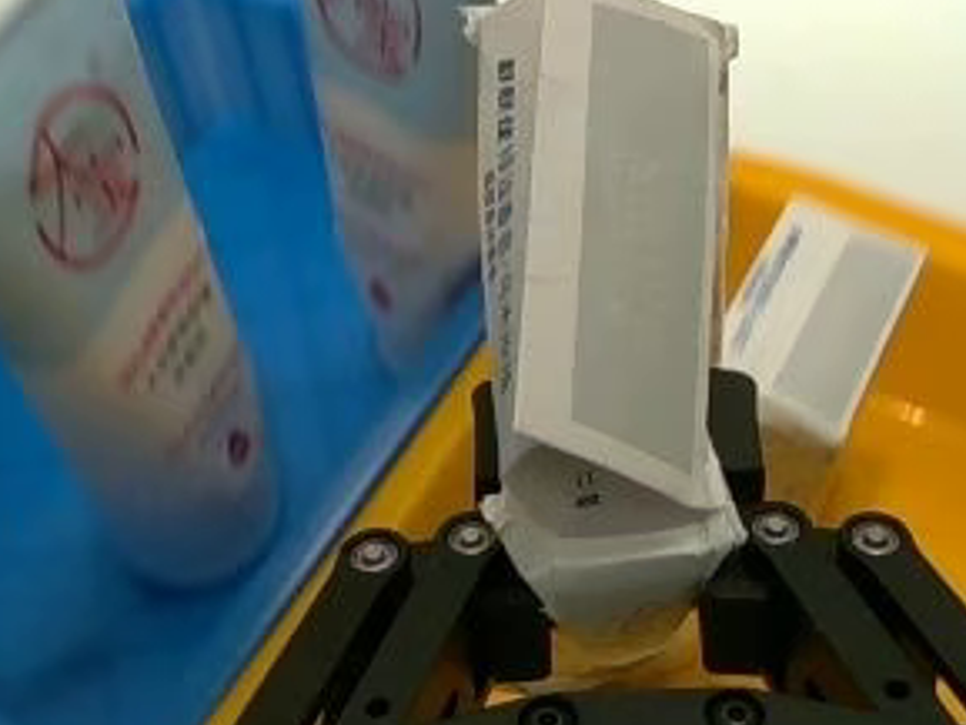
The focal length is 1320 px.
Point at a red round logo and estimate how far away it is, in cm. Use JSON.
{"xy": [85, 152], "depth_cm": 26.6}
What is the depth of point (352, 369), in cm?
40.8
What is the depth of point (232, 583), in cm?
36.2
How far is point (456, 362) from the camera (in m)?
0.326
